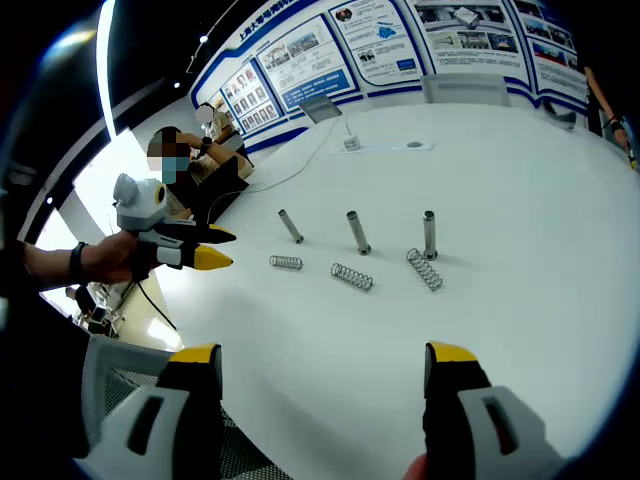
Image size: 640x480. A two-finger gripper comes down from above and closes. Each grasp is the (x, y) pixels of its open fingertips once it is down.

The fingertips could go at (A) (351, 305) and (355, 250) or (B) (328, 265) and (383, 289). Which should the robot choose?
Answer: B

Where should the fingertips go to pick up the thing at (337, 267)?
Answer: [[323, 268], [385, 288]]

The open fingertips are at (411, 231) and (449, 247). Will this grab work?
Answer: Yes

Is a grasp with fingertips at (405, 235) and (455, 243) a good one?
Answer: Yes

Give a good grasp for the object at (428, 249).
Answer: [[408, 252], [449, 224]]

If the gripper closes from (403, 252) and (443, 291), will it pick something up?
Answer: Yes

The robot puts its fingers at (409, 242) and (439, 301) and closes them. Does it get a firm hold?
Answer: Yes

